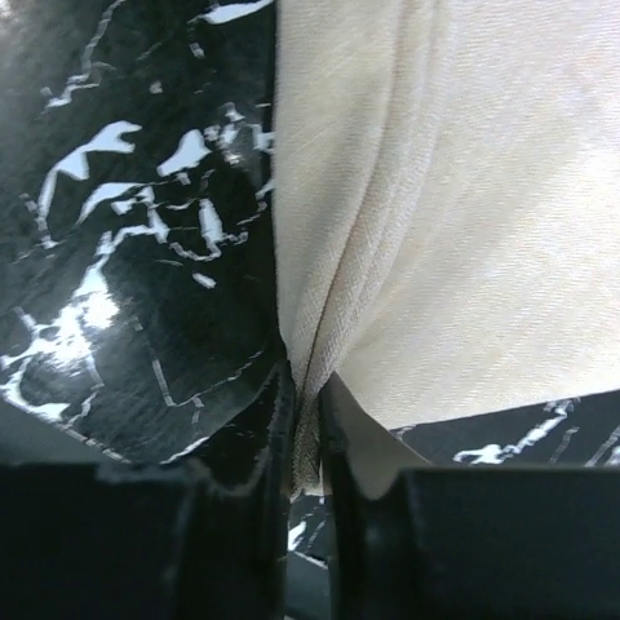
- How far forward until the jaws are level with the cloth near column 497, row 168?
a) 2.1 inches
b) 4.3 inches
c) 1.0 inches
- a
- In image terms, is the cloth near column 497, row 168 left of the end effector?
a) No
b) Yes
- a
